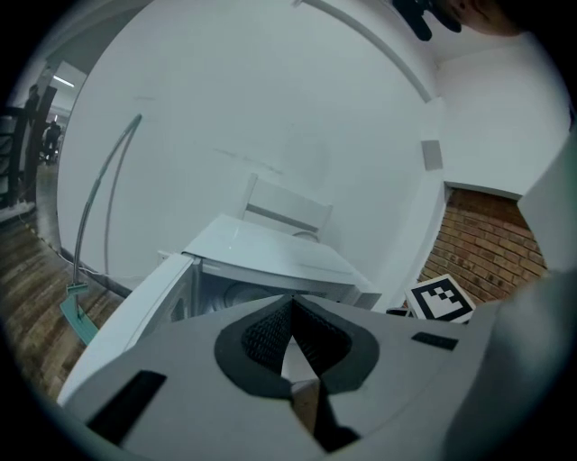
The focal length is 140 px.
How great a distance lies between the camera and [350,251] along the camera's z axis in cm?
69.3

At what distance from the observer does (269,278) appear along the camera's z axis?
226 millimetres

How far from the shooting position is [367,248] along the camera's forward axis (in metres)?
0.73

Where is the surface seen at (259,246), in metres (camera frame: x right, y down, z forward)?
(-0.070, 0.039, 0.306)

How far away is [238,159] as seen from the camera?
44.0 centimetres

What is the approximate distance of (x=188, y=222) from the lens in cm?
44.8

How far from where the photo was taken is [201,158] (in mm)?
403

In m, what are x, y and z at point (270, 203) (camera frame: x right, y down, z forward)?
(-0.070, -0.097, 0.496)

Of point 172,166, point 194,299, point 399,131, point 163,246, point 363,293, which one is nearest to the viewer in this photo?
point 194,299

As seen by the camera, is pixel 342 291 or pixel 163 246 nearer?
pixel 342 291

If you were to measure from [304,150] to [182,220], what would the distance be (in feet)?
1.77

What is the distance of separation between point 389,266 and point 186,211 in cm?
123.9

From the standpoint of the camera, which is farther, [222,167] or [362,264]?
[362,264]

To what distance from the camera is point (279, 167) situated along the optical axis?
0.49 metres

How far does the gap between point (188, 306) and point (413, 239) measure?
1.17 metres

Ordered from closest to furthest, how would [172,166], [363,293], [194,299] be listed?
[194,299]
[363,293]
[172,166]

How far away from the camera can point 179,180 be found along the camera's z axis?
15.74 inches

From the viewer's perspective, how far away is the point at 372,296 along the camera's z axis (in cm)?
28.2

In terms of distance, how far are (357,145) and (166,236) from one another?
91.4 cm

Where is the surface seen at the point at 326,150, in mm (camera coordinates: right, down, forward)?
(153, -327, 512)

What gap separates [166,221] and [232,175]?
0.32m

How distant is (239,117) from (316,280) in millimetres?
576

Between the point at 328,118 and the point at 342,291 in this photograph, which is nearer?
the point at 342,291
